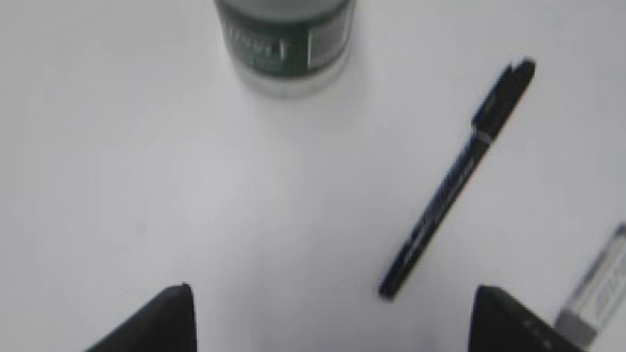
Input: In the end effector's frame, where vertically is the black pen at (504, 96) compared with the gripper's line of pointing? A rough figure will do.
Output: up by 2 centimetres
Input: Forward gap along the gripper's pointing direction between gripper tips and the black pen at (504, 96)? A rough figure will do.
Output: 15 centimetres
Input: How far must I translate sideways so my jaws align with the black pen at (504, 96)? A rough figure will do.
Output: right by 8 centimetres
